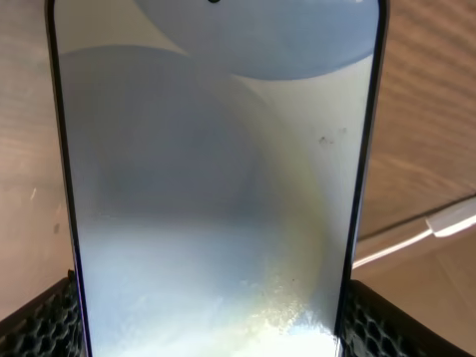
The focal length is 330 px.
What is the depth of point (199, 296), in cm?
8.5
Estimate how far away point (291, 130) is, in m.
0.074
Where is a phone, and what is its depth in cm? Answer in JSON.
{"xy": [216, 91], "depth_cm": 7.1}
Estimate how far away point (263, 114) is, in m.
0.072
